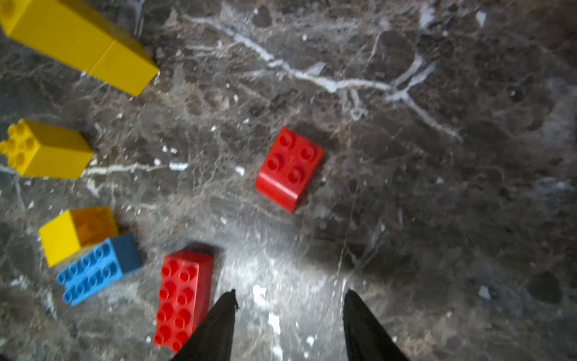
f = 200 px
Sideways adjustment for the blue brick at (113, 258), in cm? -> left: 14.3 centimetres
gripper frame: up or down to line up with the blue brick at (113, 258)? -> down
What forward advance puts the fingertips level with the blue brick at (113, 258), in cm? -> 6.0 centimetres
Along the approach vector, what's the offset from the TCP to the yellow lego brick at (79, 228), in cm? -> 6.7 centimetres
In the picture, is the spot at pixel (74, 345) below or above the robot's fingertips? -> below
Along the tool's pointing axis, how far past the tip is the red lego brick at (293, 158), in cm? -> 6.3 centimetres
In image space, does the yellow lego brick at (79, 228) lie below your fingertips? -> no
